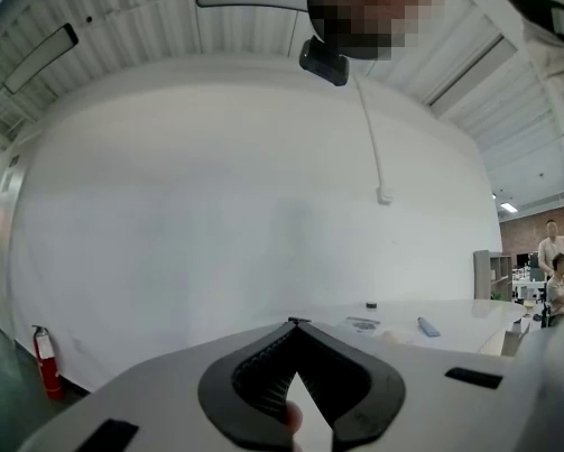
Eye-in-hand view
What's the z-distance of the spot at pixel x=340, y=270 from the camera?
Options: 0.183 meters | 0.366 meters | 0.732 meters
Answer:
0.732 meters
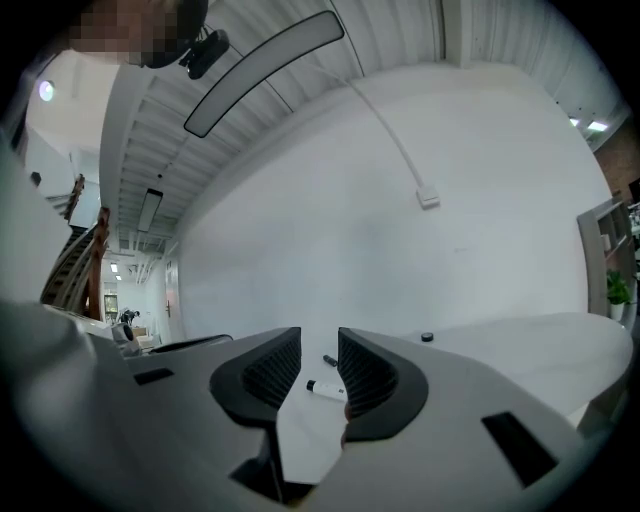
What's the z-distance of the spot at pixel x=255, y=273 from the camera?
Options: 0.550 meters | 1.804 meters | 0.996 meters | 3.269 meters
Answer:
0.996 meters
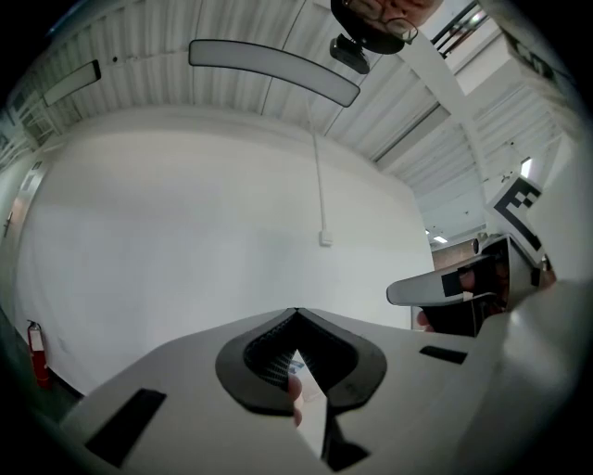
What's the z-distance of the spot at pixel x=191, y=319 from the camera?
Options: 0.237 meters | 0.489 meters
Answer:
0.489 meters
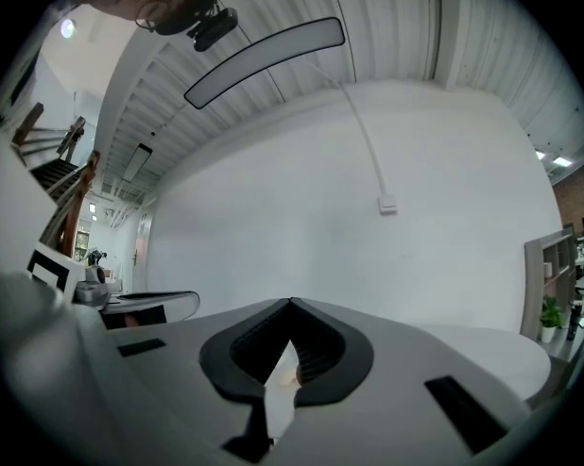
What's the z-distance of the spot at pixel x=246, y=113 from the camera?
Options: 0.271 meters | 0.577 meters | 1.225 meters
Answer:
1.225 meters
